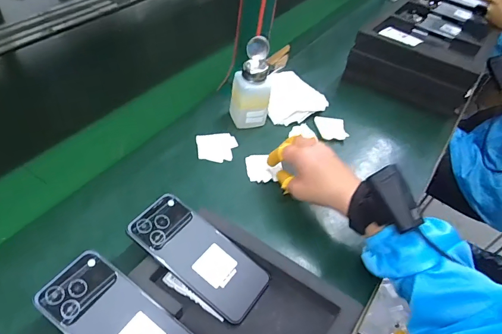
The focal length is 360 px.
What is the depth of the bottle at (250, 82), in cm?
57.7
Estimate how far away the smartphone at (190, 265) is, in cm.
41.0
